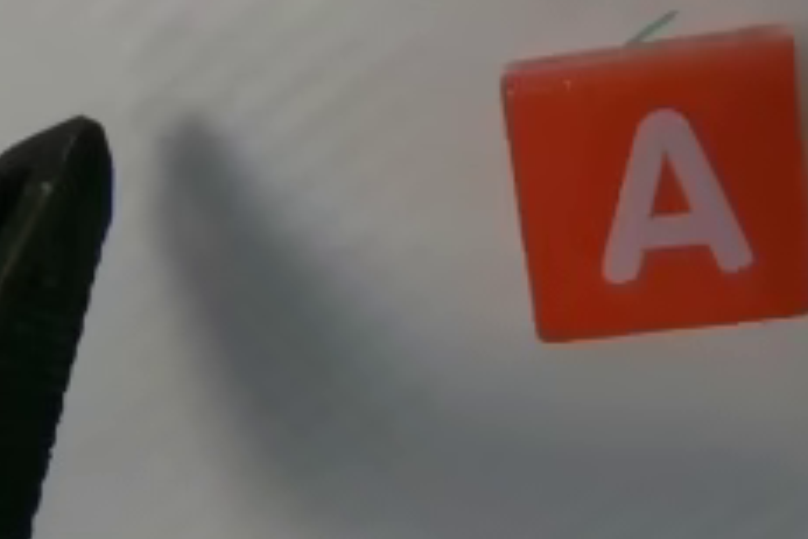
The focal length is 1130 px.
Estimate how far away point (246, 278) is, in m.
0.141
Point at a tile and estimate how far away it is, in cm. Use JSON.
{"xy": [659, 183], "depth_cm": 11.7}
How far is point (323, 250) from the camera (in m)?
0.139
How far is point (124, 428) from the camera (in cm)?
14.8
